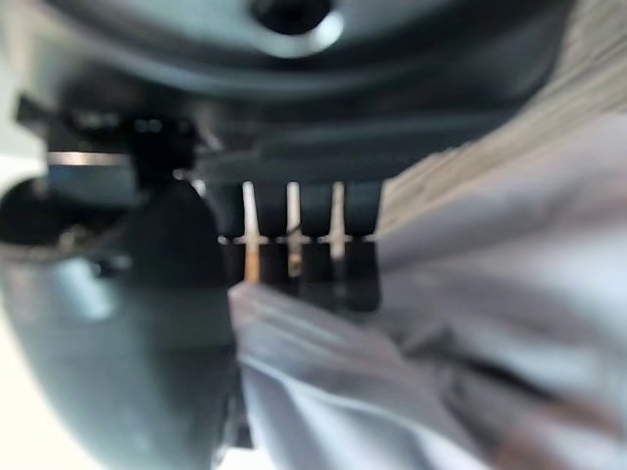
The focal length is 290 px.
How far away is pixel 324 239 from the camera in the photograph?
5.62 inches

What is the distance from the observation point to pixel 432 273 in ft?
0.559

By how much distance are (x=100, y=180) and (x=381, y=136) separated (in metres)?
0.059

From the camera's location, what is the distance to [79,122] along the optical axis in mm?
61

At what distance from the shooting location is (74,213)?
0.207 ft

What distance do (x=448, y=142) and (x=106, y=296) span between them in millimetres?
81

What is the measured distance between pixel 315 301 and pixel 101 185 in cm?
8.9

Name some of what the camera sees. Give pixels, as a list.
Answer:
- grey cloth [470, 324]

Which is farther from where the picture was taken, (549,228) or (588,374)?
(549,228)

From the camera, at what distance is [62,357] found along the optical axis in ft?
0.213

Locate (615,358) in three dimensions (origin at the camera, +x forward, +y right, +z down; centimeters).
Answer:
(12.3, 12.8, 4.8)

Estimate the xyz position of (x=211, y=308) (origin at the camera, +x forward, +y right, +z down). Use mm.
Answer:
(81, -28, 17)

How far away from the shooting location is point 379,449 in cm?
11.0

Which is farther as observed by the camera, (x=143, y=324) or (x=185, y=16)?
(x=143, y=324)

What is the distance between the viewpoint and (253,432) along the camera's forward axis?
11.0 centimetres

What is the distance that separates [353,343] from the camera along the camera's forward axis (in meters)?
0.119

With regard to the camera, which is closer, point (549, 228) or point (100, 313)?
point (100, 313)

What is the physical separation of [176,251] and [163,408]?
0.041 metres
